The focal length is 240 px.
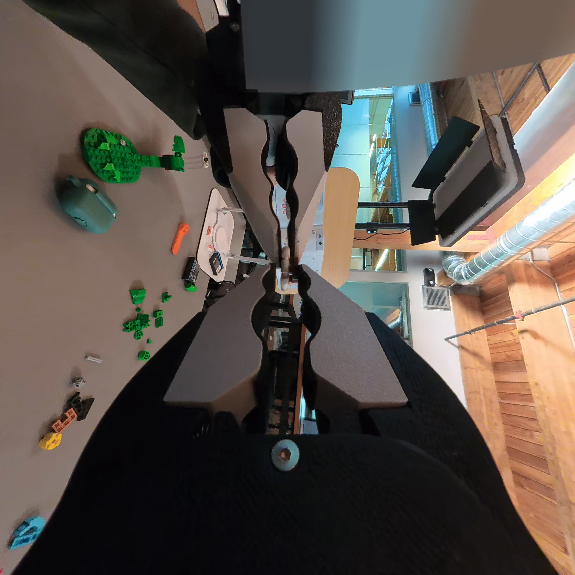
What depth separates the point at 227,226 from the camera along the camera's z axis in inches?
28.46

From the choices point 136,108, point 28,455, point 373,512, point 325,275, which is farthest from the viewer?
point 325,275

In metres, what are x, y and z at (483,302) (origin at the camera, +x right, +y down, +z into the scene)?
(3.015, 0.228, 3.706)

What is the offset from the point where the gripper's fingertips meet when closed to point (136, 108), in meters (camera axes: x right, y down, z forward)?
(-0.231, -0.261, 0.216)

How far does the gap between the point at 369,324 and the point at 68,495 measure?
0.293ft

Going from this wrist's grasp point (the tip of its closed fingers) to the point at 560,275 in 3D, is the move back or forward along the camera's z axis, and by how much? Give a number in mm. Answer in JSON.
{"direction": "forward", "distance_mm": 2394}

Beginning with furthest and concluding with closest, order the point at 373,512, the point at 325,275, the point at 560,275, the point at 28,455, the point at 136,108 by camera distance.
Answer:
the point at 560,275, the point at 325,275, the point at 136,108, the point at 28,455, the point at 373,512

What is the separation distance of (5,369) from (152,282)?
0.217 metres

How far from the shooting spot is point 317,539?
4.0 cm

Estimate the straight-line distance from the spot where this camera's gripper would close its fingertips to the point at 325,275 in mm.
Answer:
565

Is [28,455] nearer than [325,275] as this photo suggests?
Yes

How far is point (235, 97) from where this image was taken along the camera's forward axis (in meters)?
0.149

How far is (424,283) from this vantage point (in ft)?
13.262

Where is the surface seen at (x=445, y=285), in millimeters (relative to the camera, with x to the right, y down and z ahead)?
(2567, -32, 3920)

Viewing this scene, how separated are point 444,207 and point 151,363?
88.0cm

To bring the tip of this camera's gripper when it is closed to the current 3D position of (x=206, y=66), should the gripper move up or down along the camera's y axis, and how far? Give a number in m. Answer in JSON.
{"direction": "up", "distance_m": 0.122}

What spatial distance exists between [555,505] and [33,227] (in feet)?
14.312

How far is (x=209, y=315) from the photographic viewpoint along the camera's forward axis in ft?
0.310

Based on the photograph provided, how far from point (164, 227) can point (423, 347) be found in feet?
13.692

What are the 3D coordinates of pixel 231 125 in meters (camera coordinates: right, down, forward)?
(-0.034, -0.098, 0.146)

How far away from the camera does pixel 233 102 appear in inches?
5.84

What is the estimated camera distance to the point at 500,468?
9.934 feet

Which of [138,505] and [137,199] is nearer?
[138,505]

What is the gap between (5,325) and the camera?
0.232m

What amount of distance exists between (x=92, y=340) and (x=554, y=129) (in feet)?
9.358

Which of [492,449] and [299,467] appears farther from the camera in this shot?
[492,449]

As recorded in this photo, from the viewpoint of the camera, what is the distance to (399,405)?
6.4cm
